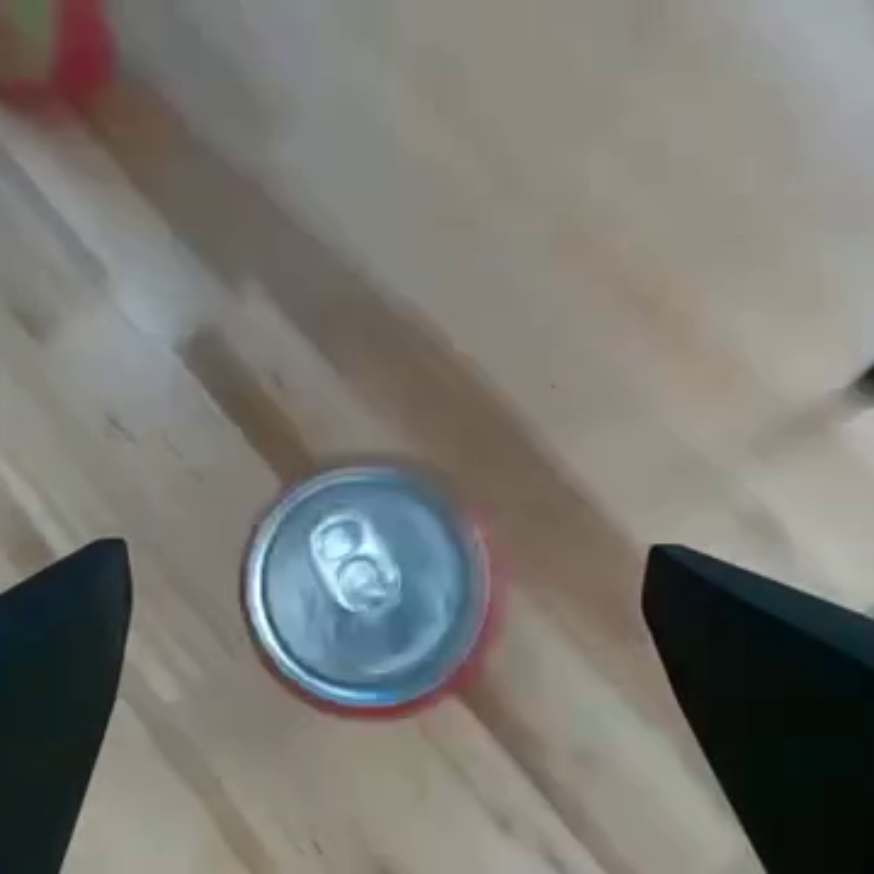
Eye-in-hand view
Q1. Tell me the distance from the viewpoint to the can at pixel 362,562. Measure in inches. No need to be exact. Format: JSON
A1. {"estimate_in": 7}

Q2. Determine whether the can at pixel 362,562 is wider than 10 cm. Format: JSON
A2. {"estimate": false}

